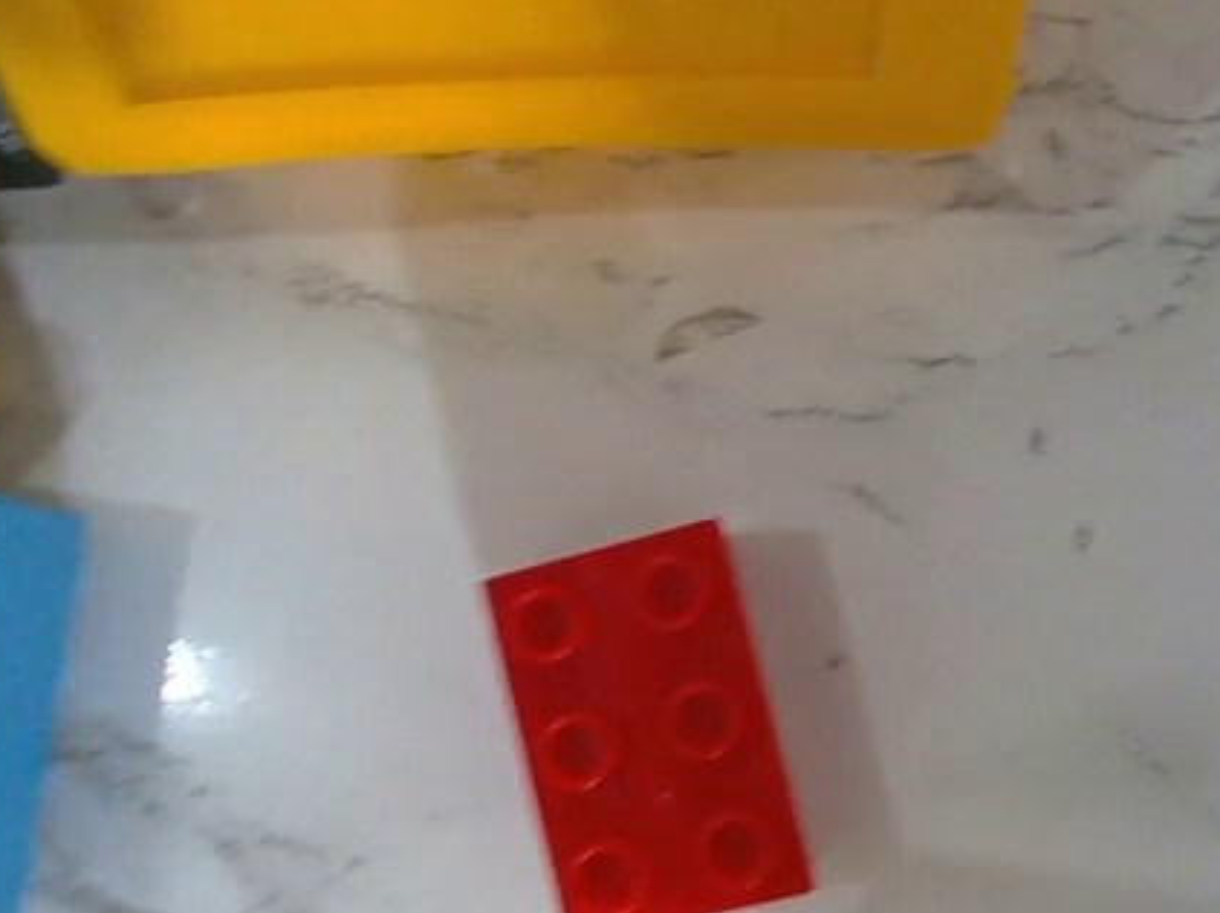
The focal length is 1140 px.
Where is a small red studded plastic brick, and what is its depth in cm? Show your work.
Location: (649, 732)
Endpoints: (526, 764), (768, 703)
Span in pixels = √((768 − 526)² + (764 − 703)²) = 250 px
Physical span ≈ 3.0 cm
Distance = focal length × physical span / span in pixels = 1140 × 3.0 / 250 = 13.7 cm
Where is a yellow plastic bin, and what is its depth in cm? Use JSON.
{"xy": [481, 39], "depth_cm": 13.0}
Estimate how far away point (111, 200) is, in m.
0.176
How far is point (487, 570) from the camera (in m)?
0.165
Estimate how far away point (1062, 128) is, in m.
0.156
